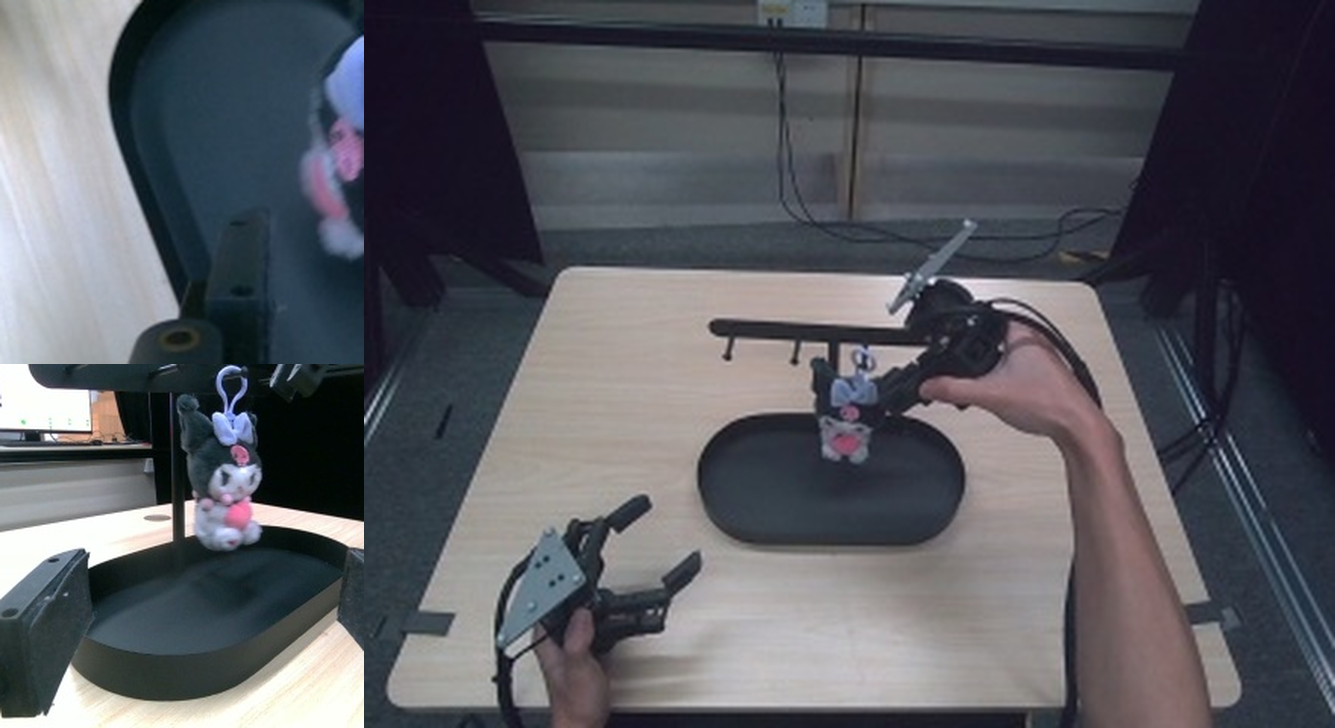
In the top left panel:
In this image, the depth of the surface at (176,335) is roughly 73 mm.
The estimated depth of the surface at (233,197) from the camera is 291 mm.
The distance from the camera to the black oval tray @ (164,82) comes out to 321 mm.
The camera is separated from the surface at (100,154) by 322 mm.
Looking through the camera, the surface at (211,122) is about 307 mm away.
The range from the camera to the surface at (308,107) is 294 mm.
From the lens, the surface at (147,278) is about 293 mm away.
